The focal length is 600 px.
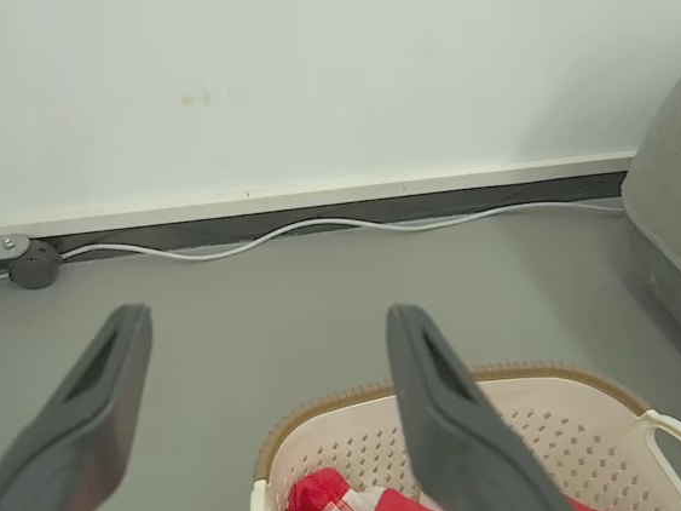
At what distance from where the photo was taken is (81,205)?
61.3cm

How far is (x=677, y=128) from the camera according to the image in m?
0.57

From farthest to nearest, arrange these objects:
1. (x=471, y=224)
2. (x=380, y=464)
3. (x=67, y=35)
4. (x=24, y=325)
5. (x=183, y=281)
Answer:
(x=471, y=224), (x=183, y=281), (x=24, y=325), (x=67, y=35), (x=380, y=464)

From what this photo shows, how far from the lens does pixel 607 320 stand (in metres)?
0.65

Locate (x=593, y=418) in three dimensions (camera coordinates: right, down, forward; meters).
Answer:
(0.173, 0.113, 0.430)

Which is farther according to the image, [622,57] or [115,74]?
[622,57]

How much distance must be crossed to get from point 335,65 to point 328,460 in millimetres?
383

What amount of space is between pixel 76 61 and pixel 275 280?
0.30 m

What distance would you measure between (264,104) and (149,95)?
0.12 m

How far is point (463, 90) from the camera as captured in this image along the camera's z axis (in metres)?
0.67

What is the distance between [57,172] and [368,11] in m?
0.35

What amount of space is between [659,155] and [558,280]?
0.16 m

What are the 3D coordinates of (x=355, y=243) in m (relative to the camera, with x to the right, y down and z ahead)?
(0.016, -0.013, 0.706)

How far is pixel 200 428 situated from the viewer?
0.50 meters

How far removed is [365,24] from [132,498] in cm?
47.8

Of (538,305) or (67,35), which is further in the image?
(538,305)

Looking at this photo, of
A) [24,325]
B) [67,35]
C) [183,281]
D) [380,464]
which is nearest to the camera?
[380,464]

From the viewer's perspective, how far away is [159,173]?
2.026ft

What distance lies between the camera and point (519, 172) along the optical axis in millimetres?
746

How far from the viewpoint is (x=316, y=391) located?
54.6 cm

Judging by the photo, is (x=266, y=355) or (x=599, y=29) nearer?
(x=266, y=355)

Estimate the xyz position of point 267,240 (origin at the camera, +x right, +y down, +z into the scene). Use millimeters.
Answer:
(-86, -18, 696)

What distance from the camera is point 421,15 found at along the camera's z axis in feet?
1.95
